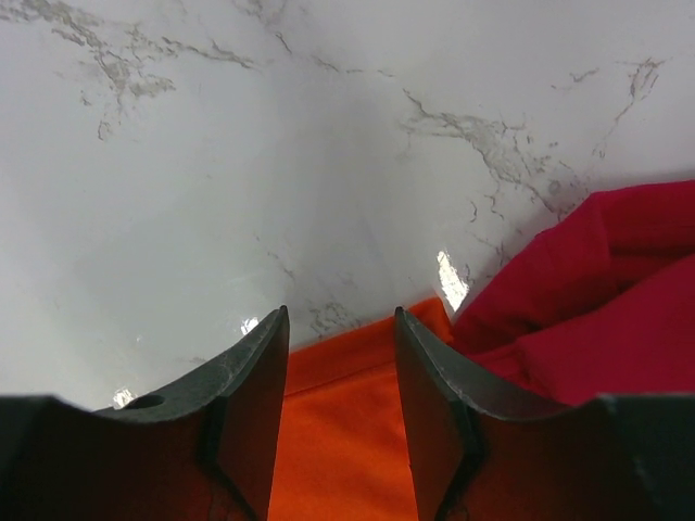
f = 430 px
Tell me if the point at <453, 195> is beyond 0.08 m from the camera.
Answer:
yes
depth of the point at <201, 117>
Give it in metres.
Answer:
around 0.146 m
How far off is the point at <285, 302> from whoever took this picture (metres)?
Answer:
around 0.156 m
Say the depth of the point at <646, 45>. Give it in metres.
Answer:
around 0.134 m
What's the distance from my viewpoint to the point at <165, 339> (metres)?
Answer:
around 0.161 m
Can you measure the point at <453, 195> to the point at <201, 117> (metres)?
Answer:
around 0.091 m
